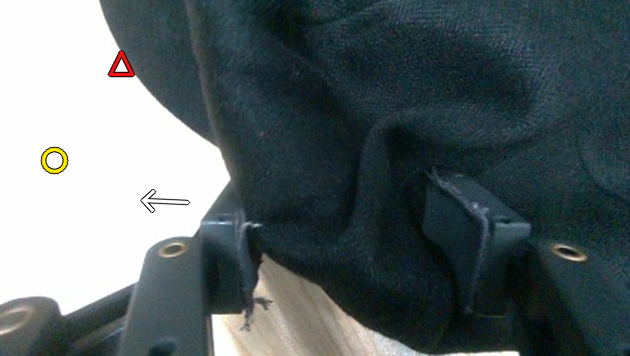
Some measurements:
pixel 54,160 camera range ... 12.4 cm
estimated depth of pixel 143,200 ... 12.8 cm
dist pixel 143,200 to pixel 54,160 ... 3.7 cm
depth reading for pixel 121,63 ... 13.6 cm
